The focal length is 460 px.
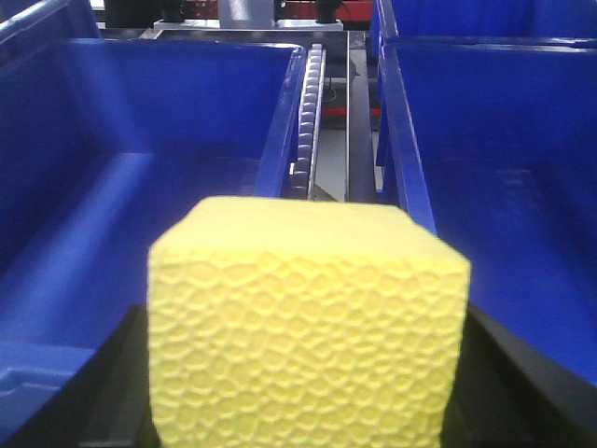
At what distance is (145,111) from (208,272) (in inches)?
25.05

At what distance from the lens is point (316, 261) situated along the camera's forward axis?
0.243 ft

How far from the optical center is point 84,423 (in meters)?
0.067

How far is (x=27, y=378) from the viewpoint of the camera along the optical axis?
0.799 ft

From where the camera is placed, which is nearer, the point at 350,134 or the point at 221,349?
the point at 221,349

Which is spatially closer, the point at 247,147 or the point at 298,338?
the point at 298,338

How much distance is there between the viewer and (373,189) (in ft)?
1.960

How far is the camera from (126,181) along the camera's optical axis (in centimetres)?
65.4

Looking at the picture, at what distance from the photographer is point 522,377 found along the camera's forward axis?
76 millimetres

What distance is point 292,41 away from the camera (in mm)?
1052

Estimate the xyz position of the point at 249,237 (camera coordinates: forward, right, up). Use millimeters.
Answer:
(78, -8, -5)

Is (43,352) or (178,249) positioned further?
(43,352)

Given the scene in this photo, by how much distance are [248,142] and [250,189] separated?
0.263ft

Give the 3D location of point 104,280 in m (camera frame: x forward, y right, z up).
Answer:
(0.512, -0.212, -0.079)

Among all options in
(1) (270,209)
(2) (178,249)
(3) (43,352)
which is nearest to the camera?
(2) (178,249)

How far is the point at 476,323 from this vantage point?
0.308 ft

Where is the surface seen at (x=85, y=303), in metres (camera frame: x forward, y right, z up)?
(0.486, -0.222, -0.100)

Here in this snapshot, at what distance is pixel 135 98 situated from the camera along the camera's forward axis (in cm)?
64.8

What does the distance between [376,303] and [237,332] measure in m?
0.024

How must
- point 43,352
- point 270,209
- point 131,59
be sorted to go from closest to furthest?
point 270,209
point 43,352
point 131,59

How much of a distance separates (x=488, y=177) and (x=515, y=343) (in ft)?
2.038

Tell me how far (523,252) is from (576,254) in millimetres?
60

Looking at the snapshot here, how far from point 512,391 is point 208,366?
0.051 meters
